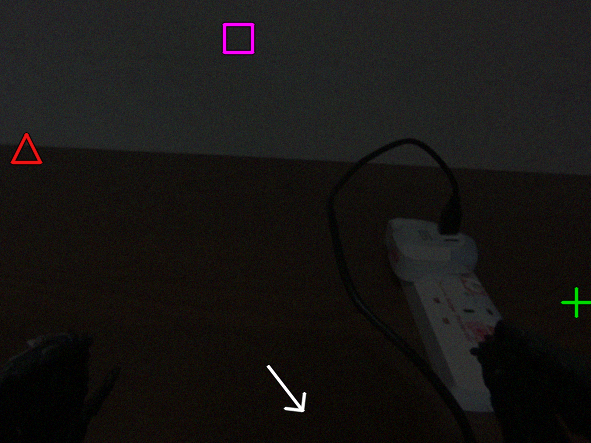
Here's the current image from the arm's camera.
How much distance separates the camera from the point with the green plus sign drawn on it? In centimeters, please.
I'd estimate 37.9 centimetres.
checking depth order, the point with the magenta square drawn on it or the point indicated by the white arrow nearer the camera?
The point indicated by the white arrow is closest.
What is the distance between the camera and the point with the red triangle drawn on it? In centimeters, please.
The point with the red triangle drawn on it sits about 59.5 centimetres away.
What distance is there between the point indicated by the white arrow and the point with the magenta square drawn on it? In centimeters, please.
About 46.8 centimetres apart.
